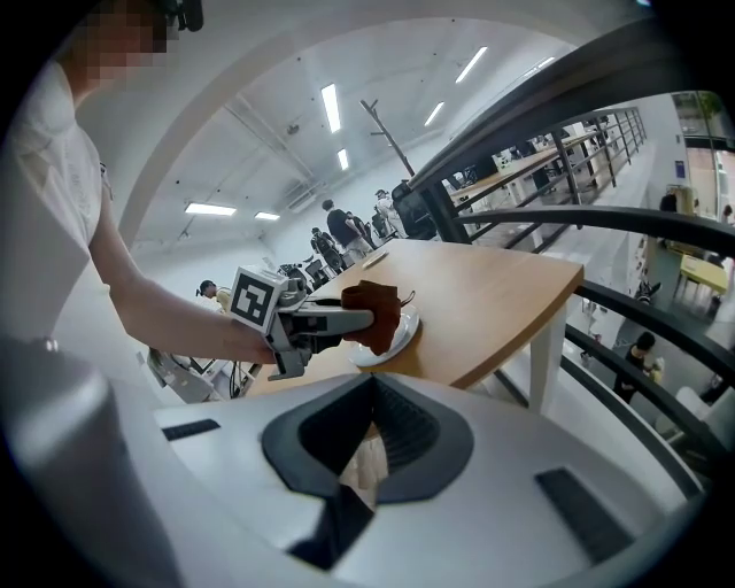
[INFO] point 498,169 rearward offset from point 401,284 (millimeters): 867
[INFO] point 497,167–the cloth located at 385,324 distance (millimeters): 2180
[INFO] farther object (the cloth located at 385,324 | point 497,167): point 497,167
